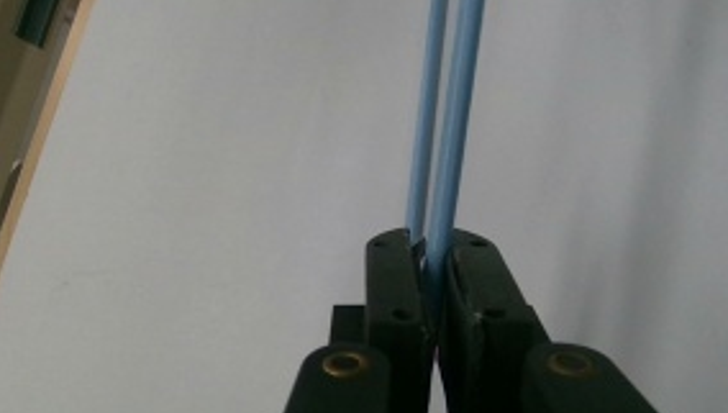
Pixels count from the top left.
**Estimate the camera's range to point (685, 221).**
12.6 cm

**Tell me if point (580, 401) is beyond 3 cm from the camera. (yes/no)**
Yes

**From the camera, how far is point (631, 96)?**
14.3 cm

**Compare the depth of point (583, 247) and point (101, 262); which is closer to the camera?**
Point (583, 247)

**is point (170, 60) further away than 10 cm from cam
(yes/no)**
Yes

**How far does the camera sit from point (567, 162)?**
14.8 cm

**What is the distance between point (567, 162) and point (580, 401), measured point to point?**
9.7 cm

